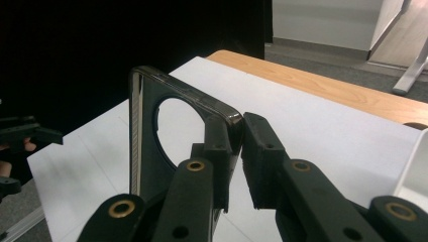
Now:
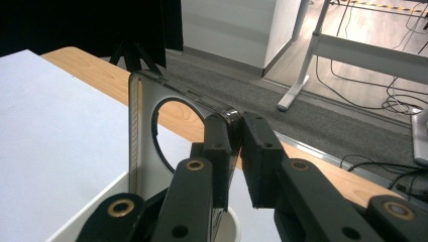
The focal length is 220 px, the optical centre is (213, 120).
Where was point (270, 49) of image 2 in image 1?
[378, 28]
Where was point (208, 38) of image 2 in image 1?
[301, 26]
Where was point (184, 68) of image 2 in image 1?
[277, 59]
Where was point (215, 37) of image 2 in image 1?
[310, 24]
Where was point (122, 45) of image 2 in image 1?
[222, 44]
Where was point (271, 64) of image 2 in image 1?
[377, 44]
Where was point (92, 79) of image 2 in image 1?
[256, 74]
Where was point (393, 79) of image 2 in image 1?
out of view
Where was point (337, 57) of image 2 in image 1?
out of view
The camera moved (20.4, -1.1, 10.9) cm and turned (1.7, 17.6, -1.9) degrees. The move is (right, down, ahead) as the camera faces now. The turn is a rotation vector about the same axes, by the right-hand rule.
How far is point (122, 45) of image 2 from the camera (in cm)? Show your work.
In image 1: (222, 44)
Lens distortion: small
With the camera's turn undone = (222, 44) rotated by (-1.7, -17.6, 1.9) degrees = (156, 48)
Shift in x = 156 - 122 = 34 px
Pixels from centre = 156 - 213 = -57 px
Depth = (focal length * move right - pixels from centre * move ahead) / shift = (220 * 20.4 - (-57) * 10.9) / 34 = (4488 - (-621.3)) / 34 = 5109.3 / 34 = 150.3 cm
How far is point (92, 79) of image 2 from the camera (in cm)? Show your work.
In image 1: (256, 74)
Lens distortion: small
With the camera's turn undone = (256, 74) rotated by (-1.7, -17.6, 1.9) degrees = (189, 82)
Shift in x = 189 - 92 = 97 px
Pixels from centre = 189 - 213 = -24 px
Depth = (focal length * move right - pixels from centre * move ahead) / shift = (220 * 20.4 - (-24) * 10.9) / 97 = (4488 - (-261.6)) / 97 = 4749.6 / 97 = 49.0 cm
